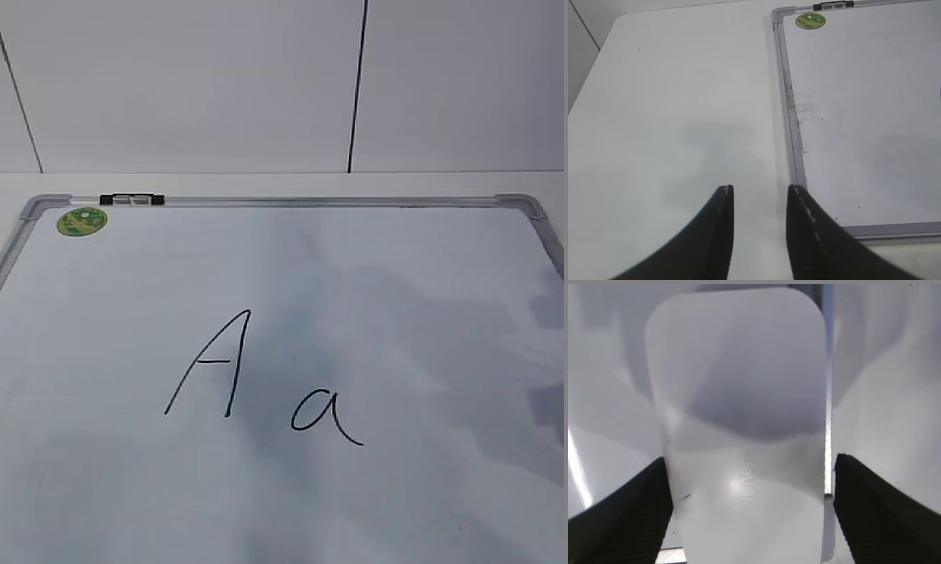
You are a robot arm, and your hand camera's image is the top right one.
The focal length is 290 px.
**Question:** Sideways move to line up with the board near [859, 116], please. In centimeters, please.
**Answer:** Right by 14.0 centimeters

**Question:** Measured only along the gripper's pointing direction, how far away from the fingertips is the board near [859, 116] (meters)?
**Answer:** 0.276 meters

